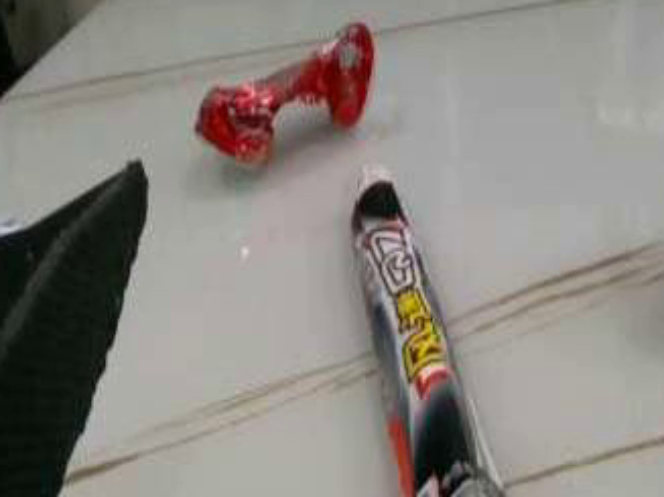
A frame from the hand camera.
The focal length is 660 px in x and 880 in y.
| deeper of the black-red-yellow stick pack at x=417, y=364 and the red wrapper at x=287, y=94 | The red wrapper. |
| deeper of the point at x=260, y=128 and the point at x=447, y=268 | The point at x=260, y=128. |
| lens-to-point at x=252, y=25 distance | 65.2 cm. |
